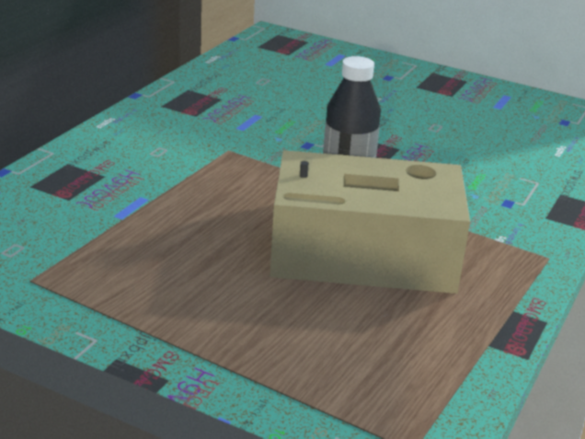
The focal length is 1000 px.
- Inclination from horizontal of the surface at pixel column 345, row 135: 90°
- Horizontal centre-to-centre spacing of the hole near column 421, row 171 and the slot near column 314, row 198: 12 cm
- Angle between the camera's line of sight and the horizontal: 31°
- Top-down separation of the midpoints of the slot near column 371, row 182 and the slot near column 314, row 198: 6 cm
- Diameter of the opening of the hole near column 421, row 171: 3 cm
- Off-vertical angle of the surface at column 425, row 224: 0°
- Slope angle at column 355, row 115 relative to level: 67°
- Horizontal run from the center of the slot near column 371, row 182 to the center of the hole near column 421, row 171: 6 cm
